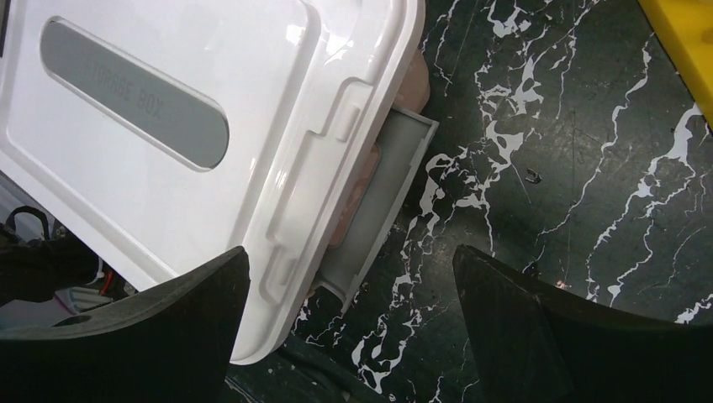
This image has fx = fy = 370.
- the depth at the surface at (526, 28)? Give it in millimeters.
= 255
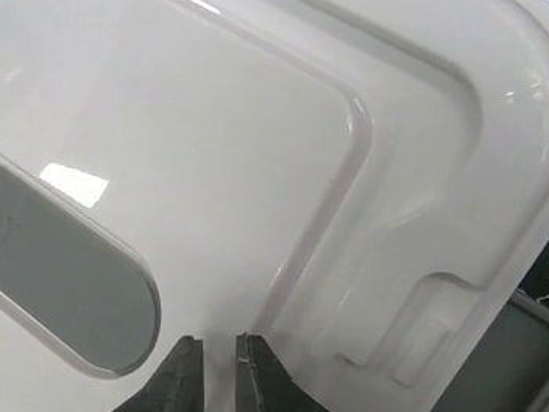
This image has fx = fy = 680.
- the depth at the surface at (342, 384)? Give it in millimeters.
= 142
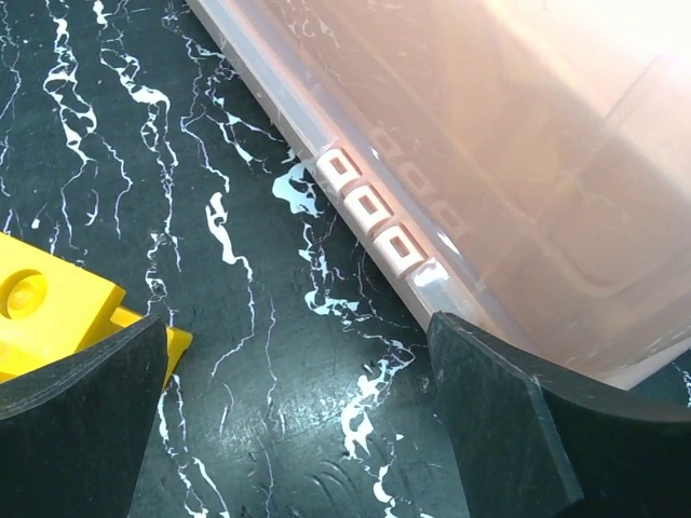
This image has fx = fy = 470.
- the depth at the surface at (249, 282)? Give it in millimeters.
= 278
